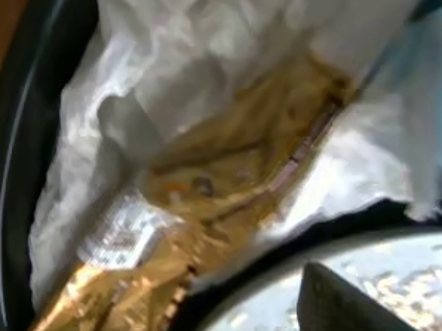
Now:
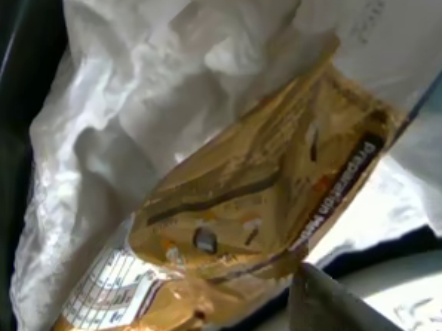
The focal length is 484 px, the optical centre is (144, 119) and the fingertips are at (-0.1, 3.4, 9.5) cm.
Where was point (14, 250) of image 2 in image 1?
[35, 202]
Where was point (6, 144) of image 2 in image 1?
[38, 111]
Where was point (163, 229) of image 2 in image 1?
[168, 177]
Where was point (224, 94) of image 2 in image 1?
[224, 76]
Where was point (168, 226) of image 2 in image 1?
[172, 175]
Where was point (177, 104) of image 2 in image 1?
[184, 83]
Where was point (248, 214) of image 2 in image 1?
[238, 166]
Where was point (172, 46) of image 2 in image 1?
[185, 31]
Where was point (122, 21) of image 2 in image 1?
[145, 8]
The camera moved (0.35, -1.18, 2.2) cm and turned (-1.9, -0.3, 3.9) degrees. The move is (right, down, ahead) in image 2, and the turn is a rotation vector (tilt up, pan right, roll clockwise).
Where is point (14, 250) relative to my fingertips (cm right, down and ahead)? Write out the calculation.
Match in image 1: (35, 202)
Lens distortion: small
With the camera's turn undone = (35, 202) rotated by (1.9, 0.3, -3.9) degrees = (44, 193)
Parallax in y = 193 − 250 = -57 px
Pixels from centre = 193 − 119 = 74 px
Depth = (focal length × move down − pixels from centre × move ahead) ÷ parallax = (484 × (-1.18) − 74 × 2.2) ÷ (-57) = (-571.12 − 162.8) ÷ (-57) = -733.92 ÷ (-57) = 12.9 cm
Right of the camera = (x − centre x) × depth ÷ focal length = (14 − 144) × 12.9 ÷ 484 = -3.5 cm
Down from the camera = (y − centre y) × depth ÷ focal length = (250 − 119) × 12.9 ÷ 484 = 3.5 cm
From the fingertips = (right, down, depth) − fingertips = (-3.5, 3.5, 12.9) − (-0.1, 3.4, 9.5) = (-3.4, 0.1, 3.4) cm
Between the fingers? no
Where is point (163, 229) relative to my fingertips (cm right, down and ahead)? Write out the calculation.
Match in image 1: (168, 177)
Lens distortion: small
With the camera's turn undone = (168, 177) rotated by (1.9, 0.3, -3.9) degrees = (174, 159)
Parallax in y = 159 − 229 = -70 px
Pixels from centre = 159 − 119 = 40 px
Depth = (focal length × move down − pixels from centre × move ahead) ÷ parallax = (484 × (-1.18) − 40 × 2.2) ÷ (-70) = (-571.12 − 88) ÷ (-70) = -659.12 ÷ (-70) = 9.4 cm
Right of the camera = (x − centre x) × depth ÷ focal length = (163 − 144) × 9.4 ÷ 484 = 0.4 cm
Down from the camera = (y − centre y) × depth ÷ focal length = (229 − 119) × 9.4 ÷ 484 = 2.1 cm
From the fingertips = (right, down, depth) − fingertips = (0.4, 2.1, 9.4) − (-0.1, 3.4, 9.5) = (0.5, -1.3, -0.1) cm
Between the fingers? maybe
